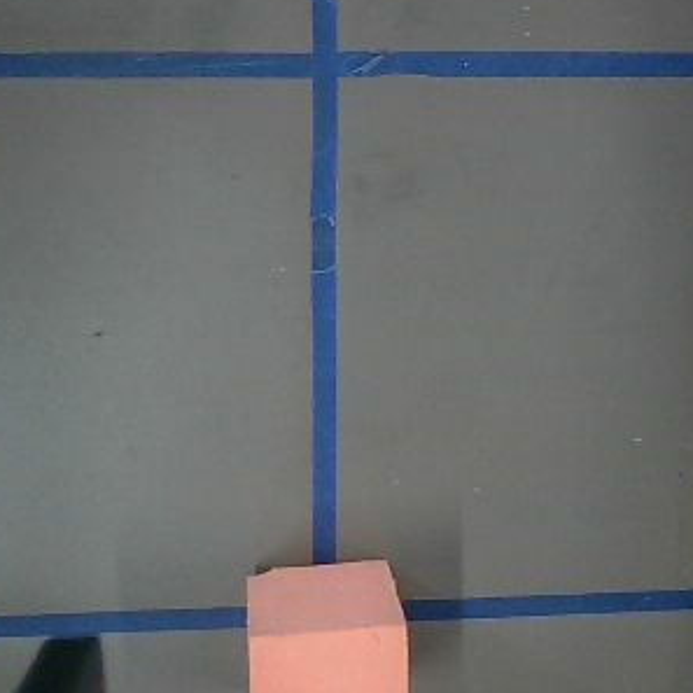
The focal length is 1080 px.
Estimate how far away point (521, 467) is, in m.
0.47
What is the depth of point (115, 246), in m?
0.44
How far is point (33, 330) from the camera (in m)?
0.45
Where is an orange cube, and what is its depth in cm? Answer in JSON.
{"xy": [330, 666], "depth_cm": 41.8}
